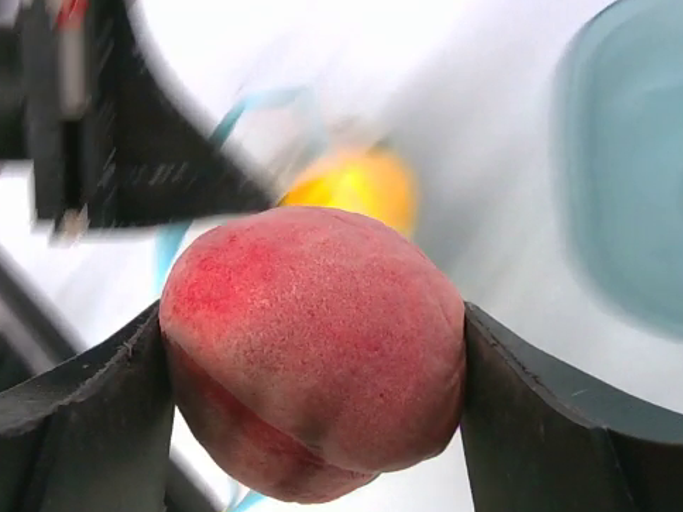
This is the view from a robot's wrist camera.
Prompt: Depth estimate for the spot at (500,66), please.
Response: I'd say 50.4 cm.

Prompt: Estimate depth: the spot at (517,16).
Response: I'd estimate 51.4 cm.

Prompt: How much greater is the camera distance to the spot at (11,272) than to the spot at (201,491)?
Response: By about 15.5 cm.

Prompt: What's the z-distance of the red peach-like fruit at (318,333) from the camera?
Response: The depth is 10.6 cm.

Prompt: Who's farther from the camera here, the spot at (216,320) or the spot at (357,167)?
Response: It's the spot at (357,167).

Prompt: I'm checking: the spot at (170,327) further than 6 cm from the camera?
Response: yes

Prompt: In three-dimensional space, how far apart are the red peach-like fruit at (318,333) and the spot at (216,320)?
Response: About 2.1 cm, straight-line.

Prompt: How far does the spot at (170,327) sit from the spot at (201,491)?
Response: That's roughly 41.0 cm.

